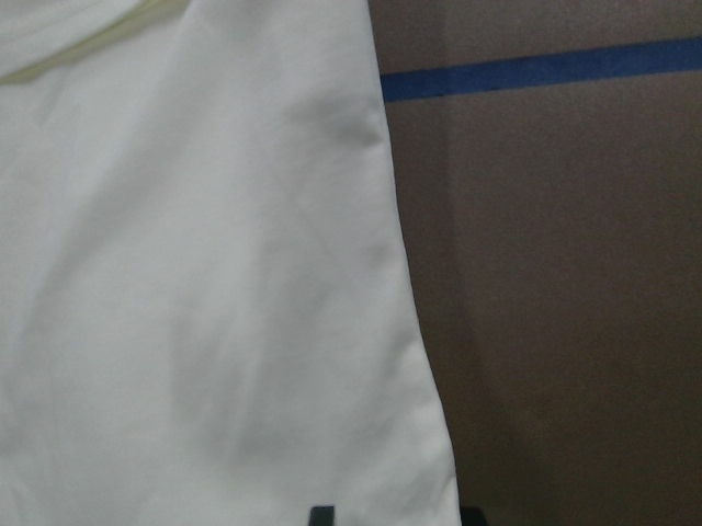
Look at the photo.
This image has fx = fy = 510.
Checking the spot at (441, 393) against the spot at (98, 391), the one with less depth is the spot at (441, 393).
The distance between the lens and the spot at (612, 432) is 15.3 cm.
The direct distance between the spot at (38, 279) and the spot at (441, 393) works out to 16.9 cm.
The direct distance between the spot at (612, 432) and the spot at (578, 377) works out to 1.9 cm.
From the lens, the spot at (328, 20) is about 17.8 cm away.
